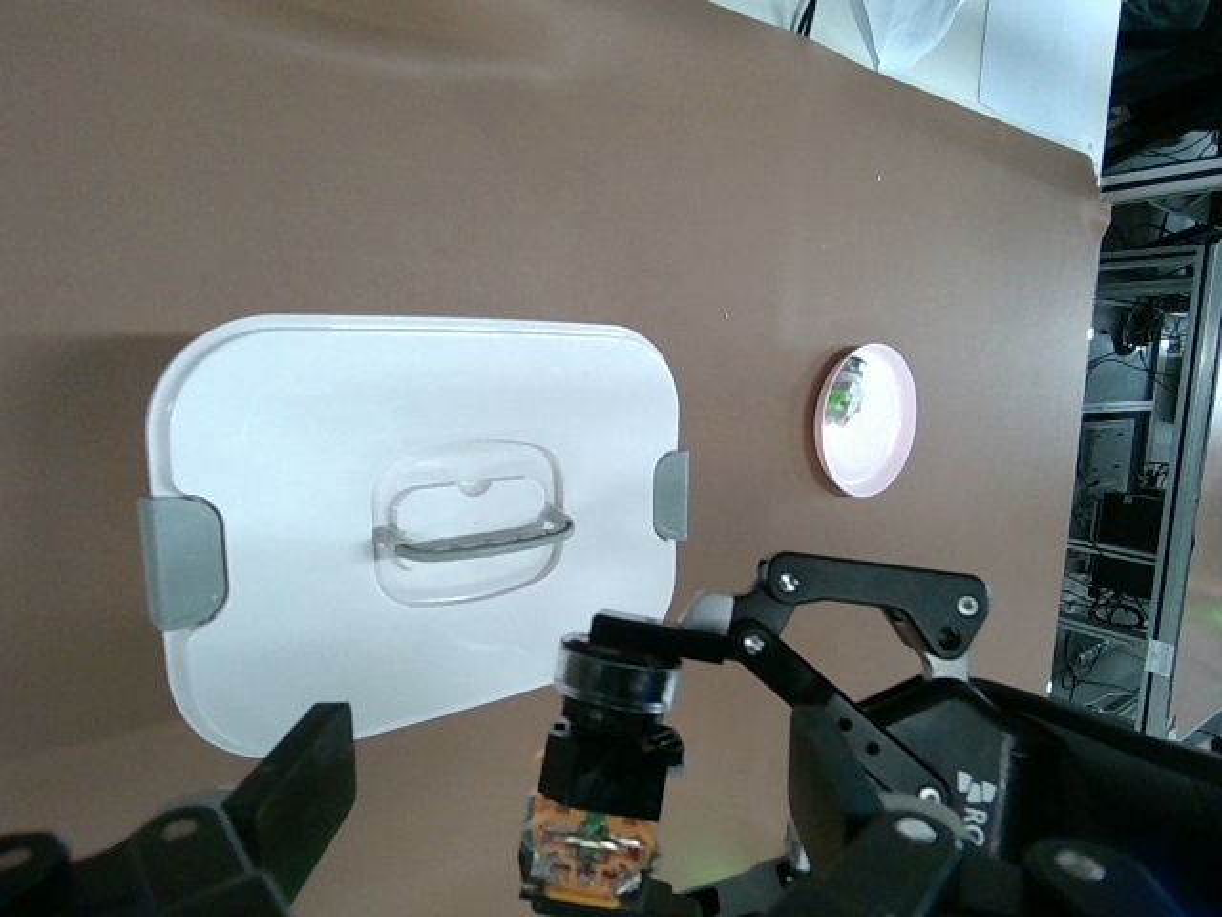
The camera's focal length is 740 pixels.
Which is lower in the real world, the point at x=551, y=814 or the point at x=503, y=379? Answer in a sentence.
The point at x=503, y=379 is lower.
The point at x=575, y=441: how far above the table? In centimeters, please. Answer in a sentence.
Its height is 15.3 cm.
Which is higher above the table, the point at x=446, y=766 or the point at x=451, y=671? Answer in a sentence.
It's the point at x=451, y=671.
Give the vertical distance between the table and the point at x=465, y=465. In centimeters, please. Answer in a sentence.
It's 15.1 cm up.
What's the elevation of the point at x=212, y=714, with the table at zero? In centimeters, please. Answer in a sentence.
Its height is 15.3 cm.
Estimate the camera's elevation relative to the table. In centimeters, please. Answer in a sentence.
It's 55.4 cm up.
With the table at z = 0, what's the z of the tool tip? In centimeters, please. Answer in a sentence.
I'd estimate 42.4 cm.
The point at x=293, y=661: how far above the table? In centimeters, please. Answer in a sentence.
Its height is 15.1 cm.
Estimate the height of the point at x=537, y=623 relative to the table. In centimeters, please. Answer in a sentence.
Its height is 15.1 cm.
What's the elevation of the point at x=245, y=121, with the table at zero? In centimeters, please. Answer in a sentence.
It's 0.0 cm up.
